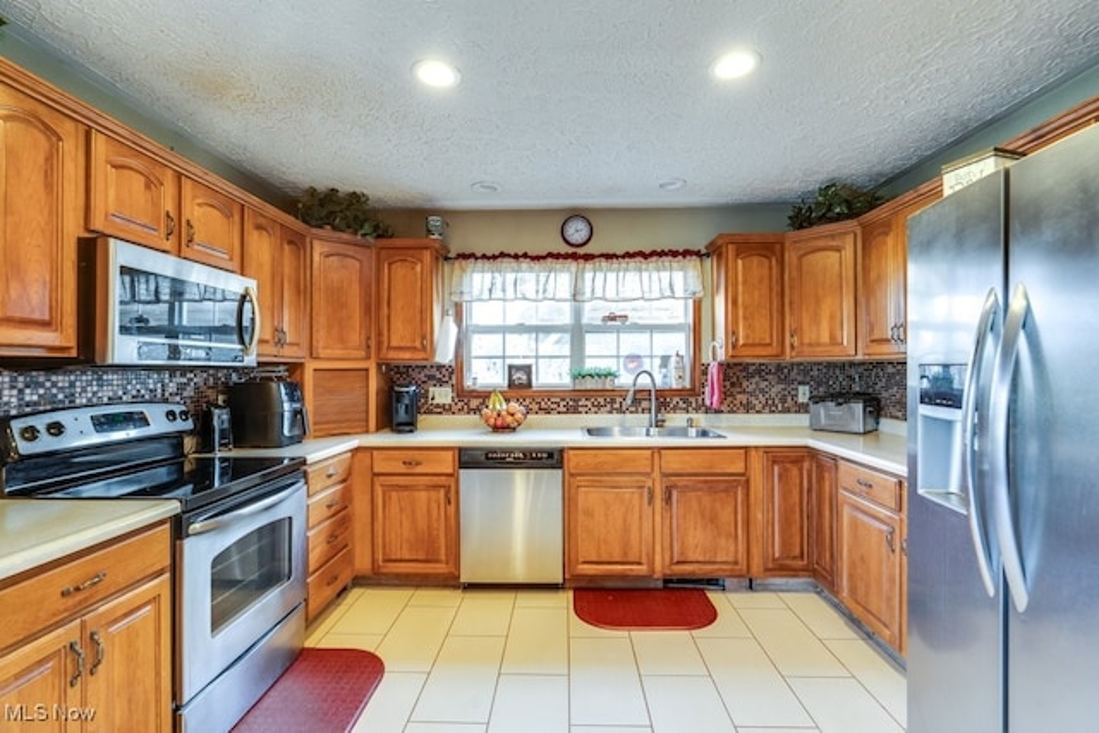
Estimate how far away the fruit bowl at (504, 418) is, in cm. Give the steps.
Endpoints: (482, 422), (527, 412)
True span ≈ 28.7 cm
Apparent span = √((527 − 482)² + (422 − 412)²) = 46 px
Focal length ≈ 500 px
Distance = focal length × true span / apparent span = 500 × 28.7 / 46 = 312.0 cm
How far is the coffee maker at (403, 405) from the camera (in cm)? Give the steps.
Endpoints: (405, 384), (405, 432)
True span ≈ 30.2 cm
Apparent span = 432 − 384 = 48 px
Distance = focal length × true span / apparent span = 500 × 30.2 / 48 = 314.6 cm
